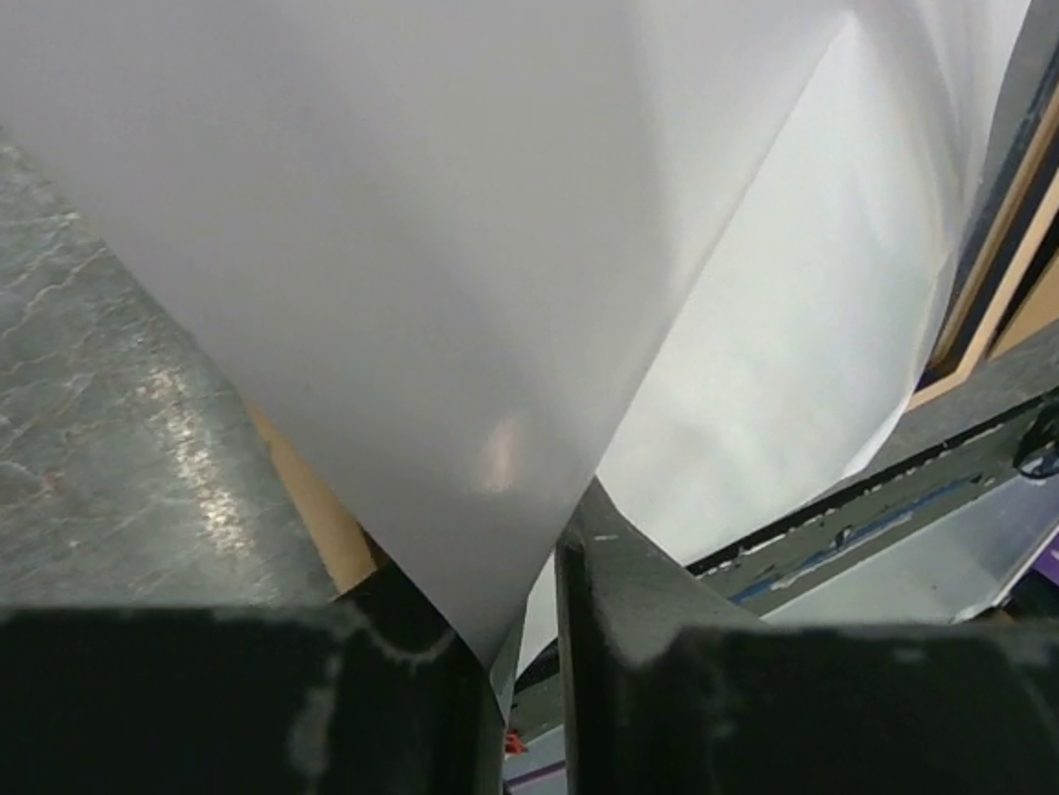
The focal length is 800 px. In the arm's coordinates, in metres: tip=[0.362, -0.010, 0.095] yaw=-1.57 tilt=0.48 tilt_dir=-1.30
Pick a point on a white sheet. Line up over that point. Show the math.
White sheet: at (489, 213)
Going straight down, the gripper lands at: (388, 235)
Error right in the image ≈ 0.028 m
Error up in the image ≈ -0.003 m
Image right, in the arm's axes = (cos(yaw), sin(yaw)) = (cos(-1.57), sin(-1.57)) = (0.001, -1.000)
Image up, in the arm's axes = (-sin(yaw), cos(yaw)) = (1.000, 0.001)
Move = error right × image right + error up × image up = 0.028 × (0.001, -1.000) + (-0.003) × (1.000, 0.001) = (-0.003, -0.028) m
Target = tip + move = (0.362, -0.010) + (-0.003, -0.028) = (0.359, -0.038) m
Length of the move = √((-0.003)² + (-0.028)²) = 0.028 m
Already lined up (within 0.02 m)? 0.028 ≥ 0.02, so no
